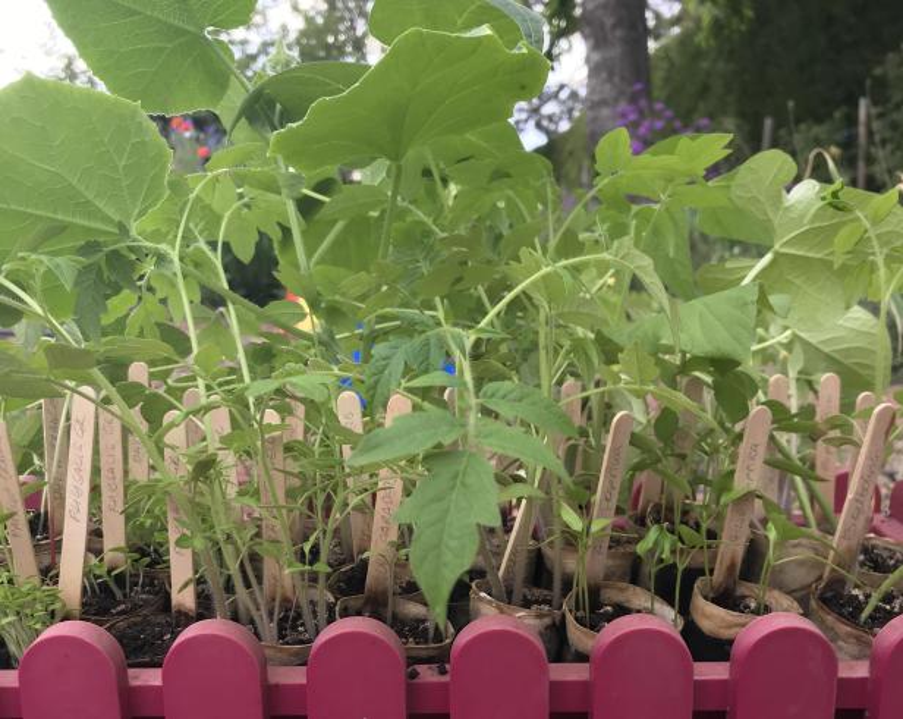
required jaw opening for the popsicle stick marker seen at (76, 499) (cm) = 0.9
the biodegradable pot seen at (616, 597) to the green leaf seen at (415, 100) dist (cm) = 22.9
